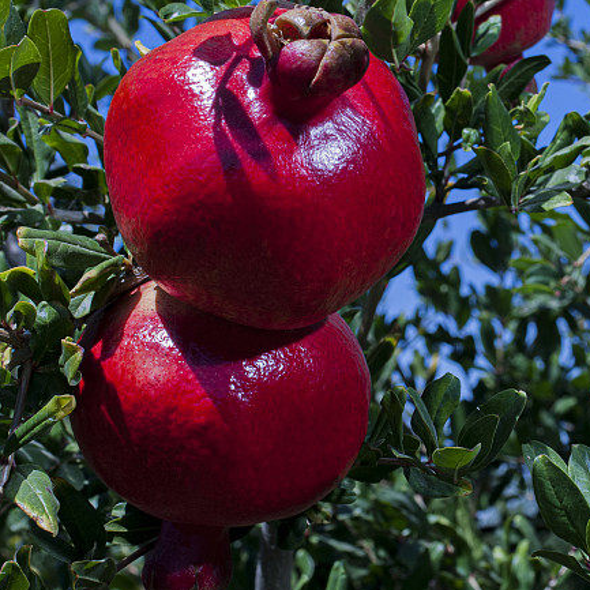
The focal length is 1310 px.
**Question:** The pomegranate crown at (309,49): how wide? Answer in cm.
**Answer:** About 2.6 cm.

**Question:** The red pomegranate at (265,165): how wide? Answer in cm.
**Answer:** About 9.9 cm.

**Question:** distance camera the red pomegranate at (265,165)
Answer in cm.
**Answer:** About 40.1 cm.

